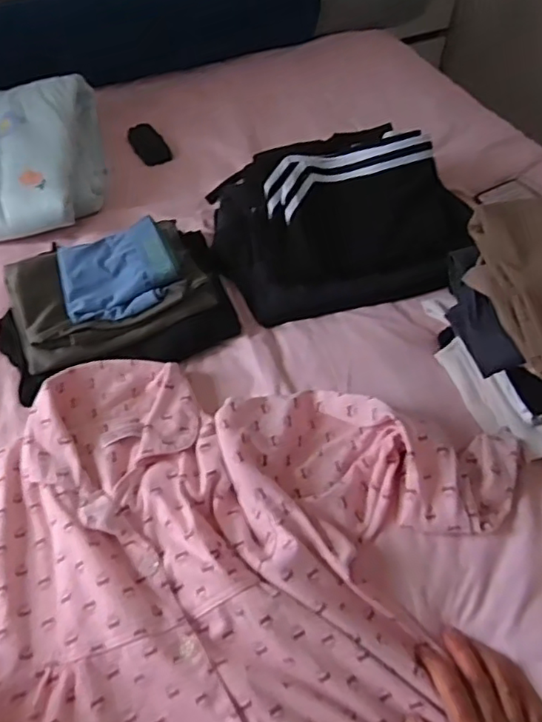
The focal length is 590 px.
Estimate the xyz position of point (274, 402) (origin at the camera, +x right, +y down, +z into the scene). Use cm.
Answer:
(0.1, 4.4, 65.3)

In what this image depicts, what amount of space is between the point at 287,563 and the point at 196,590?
0.275ft

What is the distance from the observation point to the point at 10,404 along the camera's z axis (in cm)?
65.1

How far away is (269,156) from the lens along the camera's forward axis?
81.0 cm

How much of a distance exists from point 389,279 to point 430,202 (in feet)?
0.387

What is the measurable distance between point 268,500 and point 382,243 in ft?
1.226

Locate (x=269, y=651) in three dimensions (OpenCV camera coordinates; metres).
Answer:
(-0.005, 0.241, 0.514)

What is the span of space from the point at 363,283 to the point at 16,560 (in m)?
0.502

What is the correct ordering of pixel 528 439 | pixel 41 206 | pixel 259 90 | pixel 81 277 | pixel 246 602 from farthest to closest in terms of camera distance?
pixel 259 90
pixel 41 206
pixel 81 277
pixel 528 439
pixel 246 602

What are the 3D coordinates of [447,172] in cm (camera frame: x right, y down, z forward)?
(28.3, -31.1, 99.0)

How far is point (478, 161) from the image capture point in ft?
3.185

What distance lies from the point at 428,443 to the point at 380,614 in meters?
0.158

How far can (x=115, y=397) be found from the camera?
26.25 inches

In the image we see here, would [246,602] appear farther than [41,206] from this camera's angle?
No

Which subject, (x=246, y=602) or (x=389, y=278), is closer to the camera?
(x=246, y=602)

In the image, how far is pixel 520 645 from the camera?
1.831 ft

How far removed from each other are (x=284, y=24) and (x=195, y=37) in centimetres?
18.6

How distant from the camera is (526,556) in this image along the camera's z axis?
1.925 ft

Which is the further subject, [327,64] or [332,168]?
[327,64]

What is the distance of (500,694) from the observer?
518 mm

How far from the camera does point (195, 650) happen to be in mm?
501

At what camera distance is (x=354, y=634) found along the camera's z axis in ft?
1.710

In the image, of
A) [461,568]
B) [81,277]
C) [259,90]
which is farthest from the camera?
[259,90]
